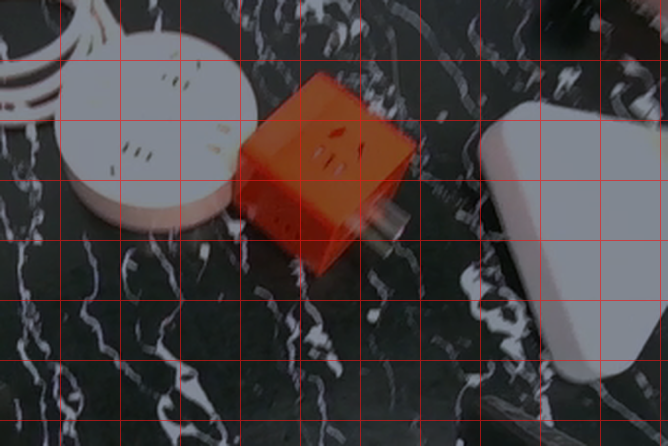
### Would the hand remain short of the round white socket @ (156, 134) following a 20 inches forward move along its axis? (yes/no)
no

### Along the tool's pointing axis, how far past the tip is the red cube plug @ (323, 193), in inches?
around 6.8 inches

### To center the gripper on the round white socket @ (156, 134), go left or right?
left

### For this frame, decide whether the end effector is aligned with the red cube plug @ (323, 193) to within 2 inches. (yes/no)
no

